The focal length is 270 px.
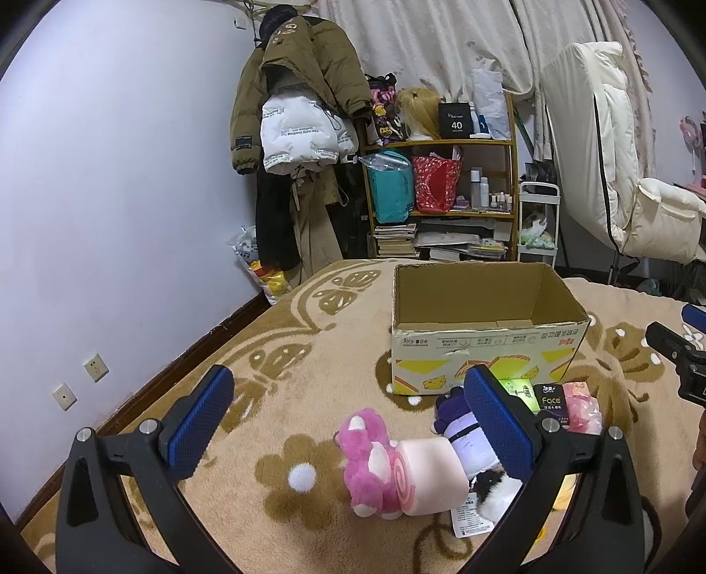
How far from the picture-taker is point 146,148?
75.5 centimetres

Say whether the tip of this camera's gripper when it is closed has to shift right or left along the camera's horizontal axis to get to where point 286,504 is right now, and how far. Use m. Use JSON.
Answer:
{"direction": "left", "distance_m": 0.063}

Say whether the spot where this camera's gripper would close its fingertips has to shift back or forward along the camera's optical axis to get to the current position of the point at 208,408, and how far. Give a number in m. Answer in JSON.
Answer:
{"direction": "back", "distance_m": 0.052}

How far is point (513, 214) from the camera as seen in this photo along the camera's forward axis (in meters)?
0.996

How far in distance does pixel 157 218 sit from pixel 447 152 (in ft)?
4.078

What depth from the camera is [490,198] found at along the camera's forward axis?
109.8 cm

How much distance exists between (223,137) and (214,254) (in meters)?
0.578

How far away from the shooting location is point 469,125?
91.3 centimetres

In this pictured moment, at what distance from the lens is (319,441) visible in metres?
0.277

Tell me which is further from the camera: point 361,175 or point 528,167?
point 361,175

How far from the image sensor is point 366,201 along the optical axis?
1281mm

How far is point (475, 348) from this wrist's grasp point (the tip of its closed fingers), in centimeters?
18.3

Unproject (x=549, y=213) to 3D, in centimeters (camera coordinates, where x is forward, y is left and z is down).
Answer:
(96.7, -91.8, -34.1)

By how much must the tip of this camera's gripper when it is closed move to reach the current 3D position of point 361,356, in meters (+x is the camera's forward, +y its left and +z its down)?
(0.262, -0.018, 0.065)

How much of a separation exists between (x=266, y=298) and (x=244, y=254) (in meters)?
0.349

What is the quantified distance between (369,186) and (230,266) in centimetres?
76.2

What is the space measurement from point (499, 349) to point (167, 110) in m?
1.346

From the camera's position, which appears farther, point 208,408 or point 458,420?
point 458,420

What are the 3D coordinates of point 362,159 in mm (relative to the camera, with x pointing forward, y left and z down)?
(1055, -55, -542)

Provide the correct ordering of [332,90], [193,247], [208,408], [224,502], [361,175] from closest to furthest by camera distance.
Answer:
[208,408] < [224,502] < [332,90] < [193,247] < [361,175]

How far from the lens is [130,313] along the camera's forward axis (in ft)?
2.685

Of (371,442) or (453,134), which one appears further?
(453,134)

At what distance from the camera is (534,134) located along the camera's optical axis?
93.7 cm

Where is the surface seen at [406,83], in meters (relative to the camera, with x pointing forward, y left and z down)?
(1.024, -0.278, -0.993)

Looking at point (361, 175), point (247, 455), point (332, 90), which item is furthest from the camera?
point (361, 175)

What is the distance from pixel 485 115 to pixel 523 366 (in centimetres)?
107.1

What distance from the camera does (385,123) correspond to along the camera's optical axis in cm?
102.4
